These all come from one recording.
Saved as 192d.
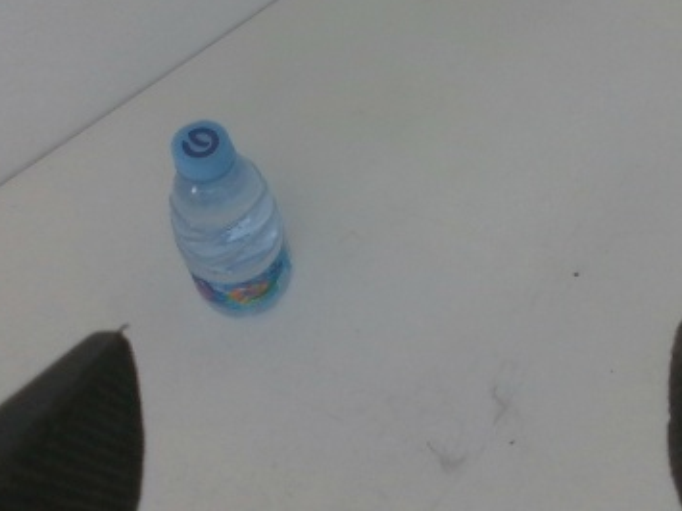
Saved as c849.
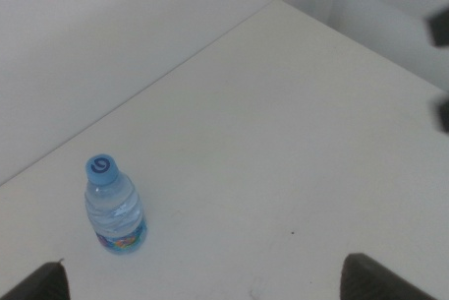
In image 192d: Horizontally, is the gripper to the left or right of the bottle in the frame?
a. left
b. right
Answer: b. right
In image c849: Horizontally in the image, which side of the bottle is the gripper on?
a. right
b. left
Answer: a. right
